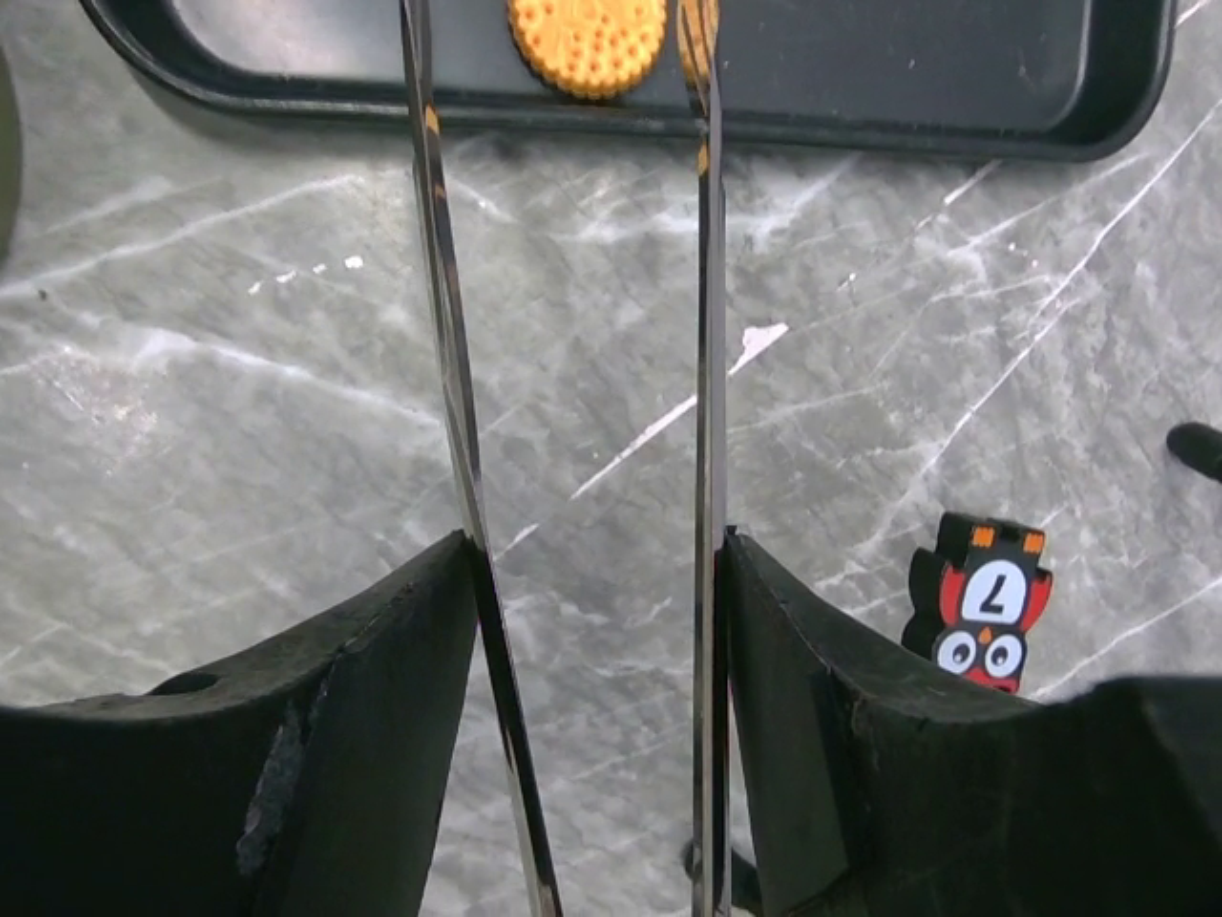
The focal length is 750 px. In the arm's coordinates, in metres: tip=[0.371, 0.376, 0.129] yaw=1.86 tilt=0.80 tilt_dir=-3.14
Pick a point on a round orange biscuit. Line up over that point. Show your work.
Round orange biscuit: at (587, 42)
Spot straight below the gripper: (526, 473)
Error right in the image ≈ 0.017 m
Error up in the image ≈ 0.131 m
Image right, in the arm's axes = (cos(yaw), sin(yaw)) = (cos(1.86), sin(1.86)) = (-0.285, 0.958)
Image up, in the arm's axes = (-sin(yaw), cos(yaw)) = (-0.958, -0.285)
Move = error right · image right + error up · image up = 0.017 · (-0.285, 0.958) + 0.131 · (-0.958, -0.285) = (-0.130, -0.021) m
Target = tip + move = (0.371, 0.376) + (-0.130, -0.021) = (0.241, 0.355) m
Distance to move = √((-0.130)² + (-0.021)²) = 0.132 m
Already lined up (within 0.02 m)? 0.132 ≥ 0.02, so no
